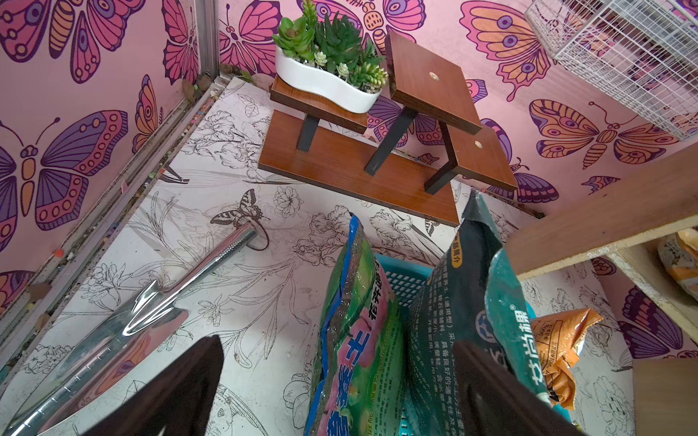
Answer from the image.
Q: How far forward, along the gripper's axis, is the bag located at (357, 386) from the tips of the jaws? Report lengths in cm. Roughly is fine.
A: roughly 6 cm
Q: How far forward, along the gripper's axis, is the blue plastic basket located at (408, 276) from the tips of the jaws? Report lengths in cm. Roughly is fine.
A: roughly 21 cm
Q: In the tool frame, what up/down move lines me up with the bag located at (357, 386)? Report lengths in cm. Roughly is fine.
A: down 13 cm
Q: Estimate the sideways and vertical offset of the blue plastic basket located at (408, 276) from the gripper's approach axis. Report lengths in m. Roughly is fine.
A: right 0.10 m and down 0.14 m
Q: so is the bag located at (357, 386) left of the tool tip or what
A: no
